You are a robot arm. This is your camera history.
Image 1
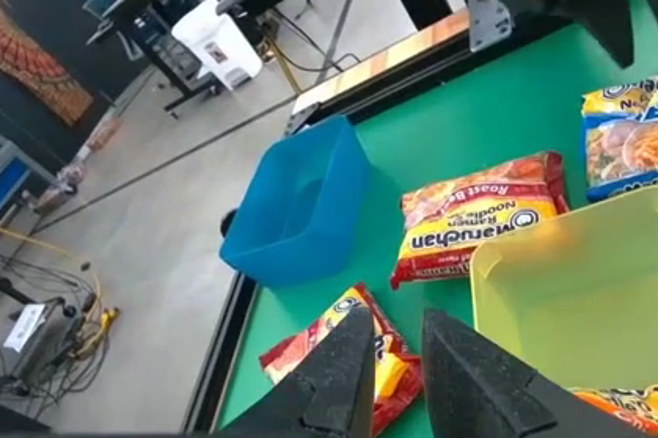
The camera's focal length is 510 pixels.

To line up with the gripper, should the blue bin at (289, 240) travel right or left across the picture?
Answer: right
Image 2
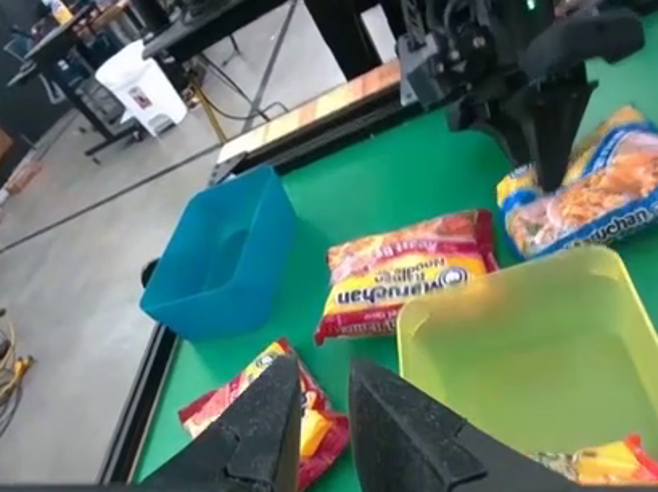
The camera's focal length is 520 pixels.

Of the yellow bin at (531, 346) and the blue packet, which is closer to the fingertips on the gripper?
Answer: the yellow bin
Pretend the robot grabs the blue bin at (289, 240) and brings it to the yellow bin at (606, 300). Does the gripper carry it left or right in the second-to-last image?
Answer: right
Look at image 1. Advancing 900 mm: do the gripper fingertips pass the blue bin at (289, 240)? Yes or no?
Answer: yes
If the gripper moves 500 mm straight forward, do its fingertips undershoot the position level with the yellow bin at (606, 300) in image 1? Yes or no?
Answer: no
